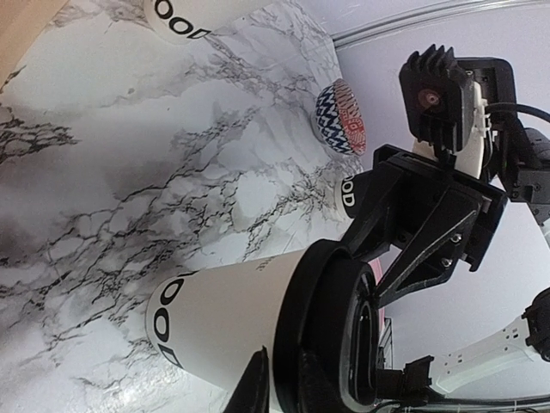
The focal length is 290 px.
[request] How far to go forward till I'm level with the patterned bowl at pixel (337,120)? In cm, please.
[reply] About 31 cm.
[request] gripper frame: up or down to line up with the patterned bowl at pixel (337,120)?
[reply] Up.
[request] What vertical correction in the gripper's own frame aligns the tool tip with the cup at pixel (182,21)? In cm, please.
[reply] Up by 14 cm.
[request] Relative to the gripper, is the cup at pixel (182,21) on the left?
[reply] Yes.
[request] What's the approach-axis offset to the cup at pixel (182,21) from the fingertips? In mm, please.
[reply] About 158 mm.
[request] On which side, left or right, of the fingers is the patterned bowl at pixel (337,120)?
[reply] Right.
